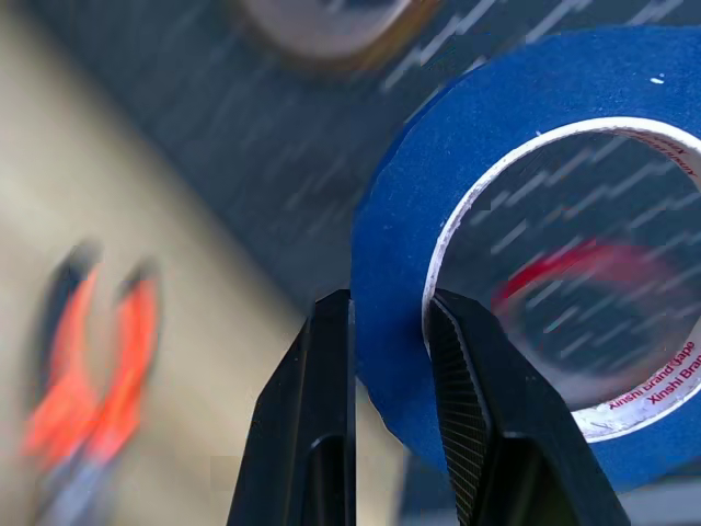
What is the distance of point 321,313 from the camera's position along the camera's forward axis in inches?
3.30

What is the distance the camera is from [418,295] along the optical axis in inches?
3.76

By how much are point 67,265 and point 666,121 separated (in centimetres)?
27.2

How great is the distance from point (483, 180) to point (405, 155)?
0.059ft

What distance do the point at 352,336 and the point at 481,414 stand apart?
0.082ft

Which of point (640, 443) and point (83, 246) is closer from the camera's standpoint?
point (640, 443)

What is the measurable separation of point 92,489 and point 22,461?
33mm

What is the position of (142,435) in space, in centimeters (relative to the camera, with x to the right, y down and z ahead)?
(-11.0, 9.4, 23.2)

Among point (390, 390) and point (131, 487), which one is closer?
point (390, 390)

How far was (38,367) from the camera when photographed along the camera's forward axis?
0.684 feet

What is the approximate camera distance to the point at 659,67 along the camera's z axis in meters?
0.090

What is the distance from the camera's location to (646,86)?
0.091 metres

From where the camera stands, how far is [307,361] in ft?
0.229

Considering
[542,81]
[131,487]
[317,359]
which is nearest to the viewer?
[317,359]

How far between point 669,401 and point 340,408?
94mm

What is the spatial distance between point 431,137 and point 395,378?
5.4 cm

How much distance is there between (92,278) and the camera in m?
0.249

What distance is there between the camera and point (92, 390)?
222 mm

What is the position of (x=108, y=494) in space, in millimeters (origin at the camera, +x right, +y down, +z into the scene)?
(-115, 113, 208)

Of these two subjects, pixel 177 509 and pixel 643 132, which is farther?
pixel 177 509

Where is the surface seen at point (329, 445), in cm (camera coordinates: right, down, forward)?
(-0.2, 2.5, 5.8)

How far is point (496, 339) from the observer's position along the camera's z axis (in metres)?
0.074

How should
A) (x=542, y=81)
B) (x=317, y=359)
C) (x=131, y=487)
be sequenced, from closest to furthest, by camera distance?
(x=317, y=359)
(x=542, y=81)
(x=131, y=487)
